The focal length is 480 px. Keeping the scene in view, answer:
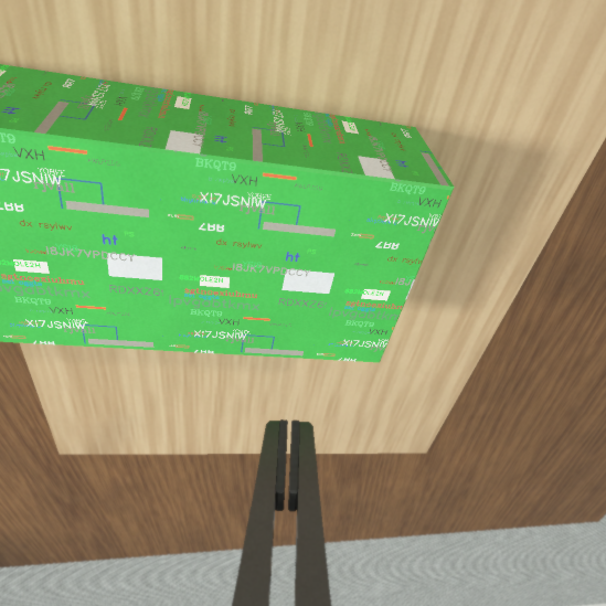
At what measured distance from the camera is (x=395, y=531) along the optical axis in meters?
0.406

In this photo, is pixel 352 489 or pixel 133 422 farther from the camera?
pixel 352 489

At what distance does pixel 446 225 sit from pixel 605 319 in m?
0.117

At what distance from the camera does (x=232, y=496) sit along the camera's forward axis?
0.341 metres

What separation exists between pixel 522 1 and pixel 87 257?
15.1 cm

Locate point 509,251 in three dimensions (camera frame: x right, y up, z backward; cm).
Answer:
(9.0, 2.3, -21.0)

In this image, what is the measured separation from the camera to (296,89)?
0.514ft

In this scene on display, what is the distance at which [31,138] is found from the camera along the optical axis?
11.6 cm

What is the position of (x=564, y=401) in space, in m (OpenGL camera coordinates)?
(0.161, -0.061, -0.296)

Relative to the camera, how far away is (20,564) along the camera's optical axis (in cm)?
38.6

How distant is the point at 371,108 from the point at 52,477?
0.950 feet

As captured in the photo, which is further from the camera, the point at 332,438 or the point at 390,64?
the point at 332,438

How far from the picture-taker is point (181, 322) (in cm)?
16.1

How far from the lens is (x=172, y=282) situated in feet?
0.490

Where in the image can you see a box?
(202,221)

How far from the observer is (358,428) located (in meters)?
0.293

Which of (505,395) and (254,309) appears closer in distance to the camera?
(254,309)
